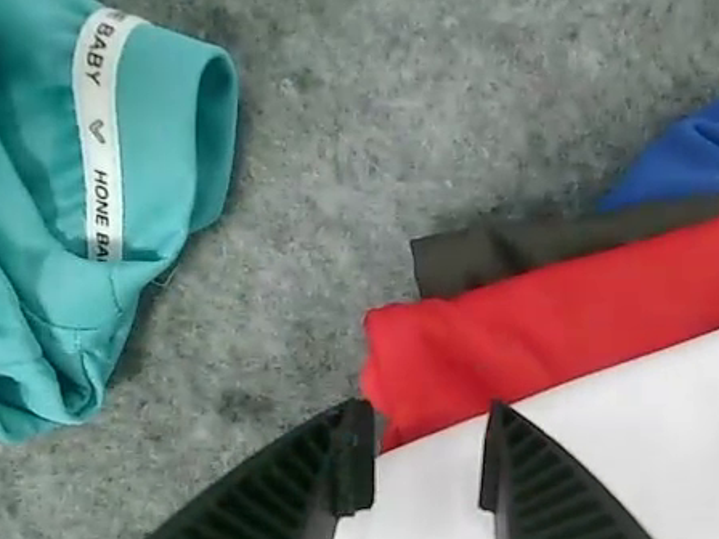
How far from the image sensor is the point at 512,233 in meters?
0.172

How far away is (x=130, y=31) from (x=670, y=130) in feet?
0.425

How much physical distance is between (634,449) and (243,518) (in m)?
0.079

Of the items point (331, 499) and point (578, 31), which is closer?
point (331, 499)

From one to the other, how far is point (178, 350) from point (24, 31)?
0.276ft

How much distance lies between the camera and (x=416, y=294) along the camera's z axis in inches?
7.81

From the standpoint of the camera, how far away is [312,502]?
0.104m

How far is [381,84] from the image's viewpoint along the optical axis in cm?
19.0

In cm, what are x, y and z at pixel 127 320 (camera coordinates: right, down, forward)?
(-5.9, 1.3, 18.8)

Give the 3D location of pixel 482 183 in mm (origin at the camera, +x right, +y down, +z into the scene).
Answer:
(33, -23, 195)

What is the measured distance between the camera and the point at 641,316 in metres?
0.149

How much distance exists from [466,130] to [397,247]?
3.6 cm

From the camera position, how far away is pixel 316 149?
19.1 cm

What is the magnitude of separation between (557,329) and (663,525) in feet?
0.140

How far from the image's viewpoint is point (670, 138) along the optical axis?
17.6 centimetres

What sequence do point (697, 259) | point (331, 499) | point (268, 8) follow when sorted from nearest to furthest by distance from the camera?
point (331, 499) < point (697, 259) < point (268, 8)

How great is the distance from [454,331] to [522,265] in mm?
28

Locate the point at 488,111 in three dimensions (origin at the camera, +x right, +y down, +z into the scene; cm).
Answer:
(3.4, -4.2, 19.2)

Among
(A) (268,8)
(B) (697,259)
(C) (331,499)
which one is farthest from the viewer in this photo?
(A) (268,8)

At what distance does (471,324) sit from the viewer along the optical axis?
15.0 cm

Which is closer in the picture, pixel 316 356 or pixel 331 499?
pixel 331 499

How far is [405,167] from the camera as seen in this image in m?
0.193

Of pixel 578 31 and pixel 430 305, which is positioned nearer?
pixel 430 305
